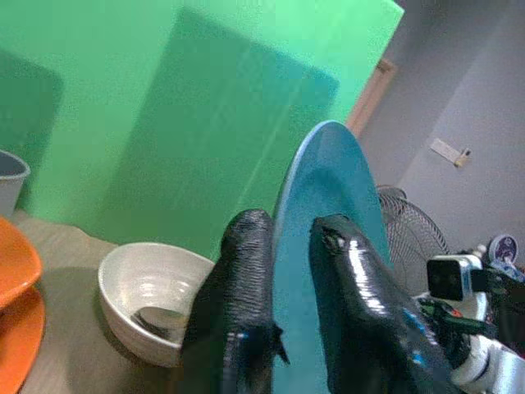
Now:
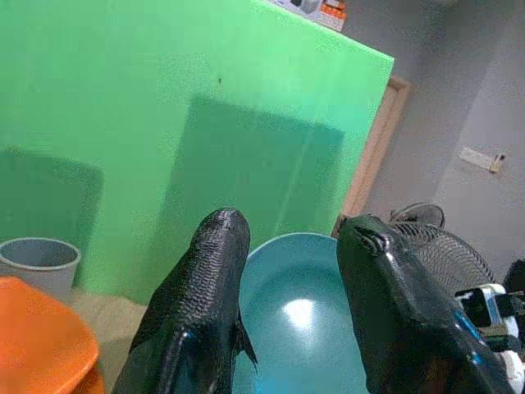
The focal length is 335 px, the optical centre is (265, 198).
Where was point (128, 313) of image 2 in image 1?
[81, 245]
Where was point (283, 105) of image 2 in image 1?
[280, 39]
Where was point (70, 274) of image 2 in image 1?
[14, 191]
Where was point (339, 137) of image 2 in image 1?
[333, 86]
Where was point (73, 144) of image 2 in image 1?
[29, 38]
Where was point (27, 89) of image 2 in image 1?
out of view
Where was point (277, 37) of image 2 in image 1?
out of view
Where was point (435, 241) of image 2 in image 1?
[403, 214]
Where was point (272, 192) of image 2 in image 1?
[255, 135]
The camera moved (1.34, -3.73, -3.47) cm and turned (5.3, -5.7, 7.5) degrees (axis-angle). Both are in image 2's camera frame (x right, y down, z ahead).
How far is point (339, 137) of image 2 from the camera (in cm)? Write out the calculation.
Same point in image 1: (333, 86)
Lens distortion: small
With the camera's turn undone = (333, 86) rotated by (-5.3, 5.7, -7.5) degrees = (353, 107)
Disparity in y = 107 - 137 = -30 px
Pixels from centre = 107 - 198 = -91 px
Depth = (focal length * move down - pixels from centre * move ahead) / disparity = (335 * (-3.73) - (-91) * (-3.47)) / (-30) = (-1249.55 - 315.77) / (-30) = -1565.32 / (-30) = 52.2 cm
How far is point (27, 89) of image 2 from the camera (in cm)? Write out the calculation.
Same point in image 1: out of view, so can't triangulate
Depth by eye: about 43.0 cm
